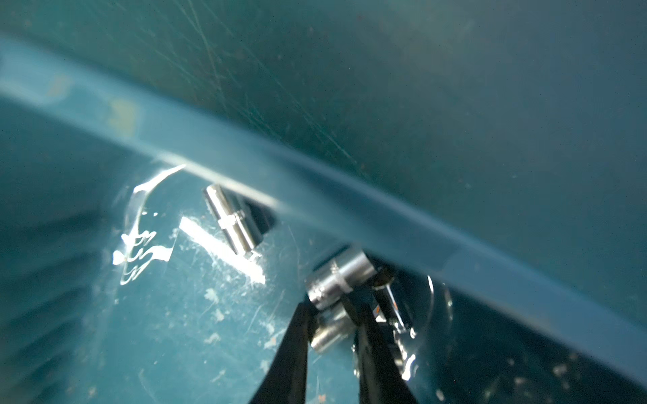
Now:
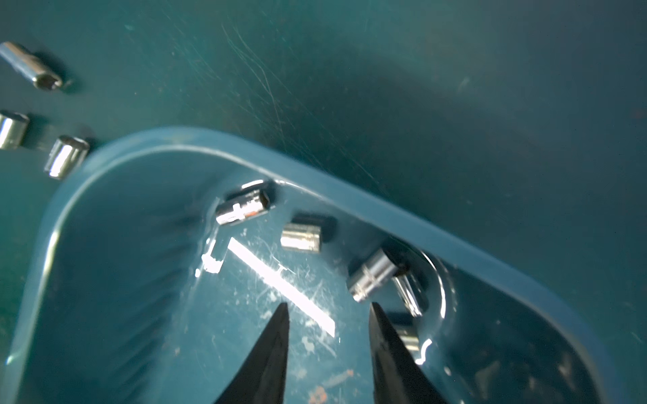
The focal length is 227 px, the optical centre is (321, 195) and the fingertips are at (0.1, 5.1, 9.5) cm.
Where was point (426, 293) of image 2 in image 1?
[412, 305]
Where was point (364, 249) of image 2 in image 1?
[336, 240]
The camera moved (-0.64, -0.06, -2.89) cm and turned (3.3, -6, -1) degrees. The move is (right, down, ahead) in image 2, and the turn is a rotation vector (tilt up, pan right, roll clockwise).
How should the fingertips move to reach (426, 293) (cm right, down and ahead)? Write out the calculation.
In image 1: (412, 305)
Lens distortion: small
With the camera's turn undone = (412, 305) rotated by (-3.3, 6, 1) degrees = (442, 330)
Shift in y = 330 - 293 = 37 px
Pixels from centre = 330 - 195 = 135 px
Depth = (focal length · move down - pixels from centre · move ahead) / shift = (227 · (-0.06) - 135 · (-2.89)) / 37 = (-13.62 - (-390.15)) / 37 = 376.53 / 37 = 10.2 cm
Right of the camera ≈ 4.7 cm
Down from the camera ≈ 4.1 cm
Offset = (right, down, depth) - fingertips = (4.7, 4.1, 10.2) - (0.1, 5.1, 9.5) = (4.6, -1.0, 0.7) cm
Between the fingers? maybe
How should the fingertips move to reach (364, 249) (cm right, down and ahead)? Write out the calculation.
In image 1: (336, 240)
Lens distortion: small
With the camera's turn undone = (336, 240) rotated by (-3.3, 6, 1) degrees = (360, 255)
Shift in y = 255 - 249 = 6 px, too small to triangulate
Depth ≈ 11.6 cm
Right of the camera ≈ 2.2 cm
Down from the camera ≈ 2.6 cm
Offset = (right, down, depth) - fingertips = (2.2, 2.6, 11.6) - (0.1, 5.1, 9.5) = (2.1, -2.5, 2.1) cm
Between the fingers? no
